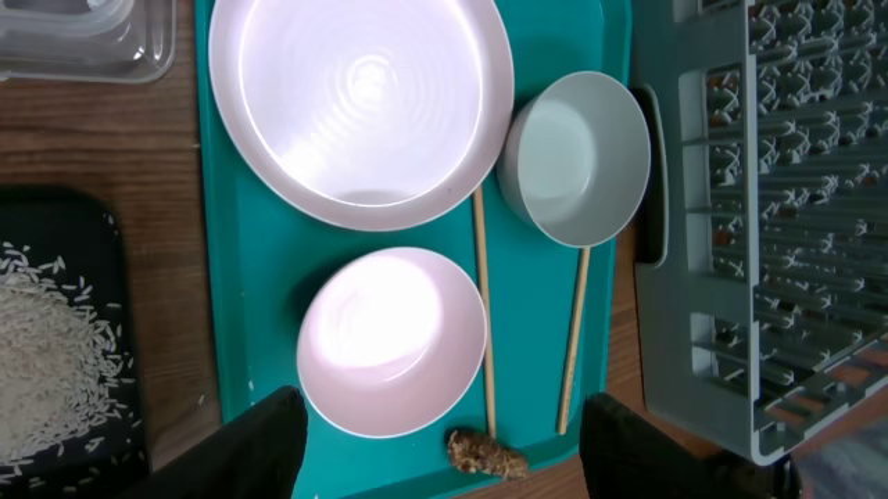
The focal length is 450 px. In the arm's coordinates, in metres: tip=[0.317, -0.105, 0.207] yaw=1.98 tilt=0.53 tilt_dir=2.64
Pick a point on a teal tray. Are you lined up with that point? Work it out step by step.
Teal tray: pixel (279, 251)
Going straight down, the gripper lands at: (304, 258)
Gap right in the picture ≈ -0.014 m
Gap up in the picture ≈ 0.006 m
Picture right, in the arm's axes = (cos(yaw), sin(yaw)) = (cos(1.98), sin(1.98)) = (-0.398, 0.917)
Picture up, in the arm's axes = (-sin(yaw), cos(yaw)) = (-0.917, -0.398)
Move = gap right · picture right + gap up · picture up = -0.014 · (-0.398, 0.917) + 0.006 · (-0.917, -0.398) = (0.000, -0.015) m
New position = tip + move = (0.317, -0.105) + (0.000, -0.015) = (0.317, -0.120) m
Length of the move = √(0.000² + (-0.015)²) = 0.015 m
Lined up (within 0.02 m)? 0.015 < 0.02, so yes
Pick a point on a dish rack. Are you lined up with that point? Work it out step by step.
Dish rack: pixel (716, 300)
Going straight down, the gripper lands at: (304, 258)
Gap right in the picture ≈ 0.299 m
Gap up in the picture ≈ -0.038 m
Picture right, in the arm's axes = (cos(yaw), sin(yaw)) = (cos(1.98), sin(1.98)) = (-0.398, 0.917)
Picture up, in the arm's axes = (-sin(yaw), cos(yaw)) = (-0.917, -0.398)
Move = gap right · picture right + gap up · picture up = 0.299 · (-0.398, 0.917) + (-0.038) · (-0.917, -0.398) = (-0.084, 0.289) m
New position = tip + move = (0.317, -0.105) + (-0.084, 0.289) = (0.233, 0.184) m
Length of the move = √((-0.084)² + 0.289²) = 0.301 m
Lined up (within 0.02 m)? 0.301 ≥ 0.02, so no
